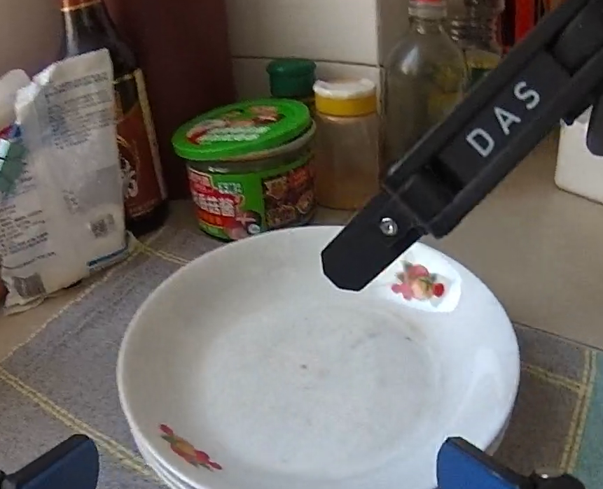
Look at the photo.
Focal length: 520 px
How far from the camera would you say the spot at pixel (477, 358) is?
A) 0.23 m B) 2.22 m C) 0.49 m D) 1.04 m
A)

From the camera, how far is the spot at pixel (279, 251)?
A) 0.56 m B) 0.29 m
B)

Would you say the spot at pixel (239, 380) lies more than 0.33 m from where the camera is?
A) No B) Yes
A)

Camera-to-spot at pixel (331, 33) range?
A) 0.75 m B) 2.45 m C) 1.35 m D) 0.41 m
D)

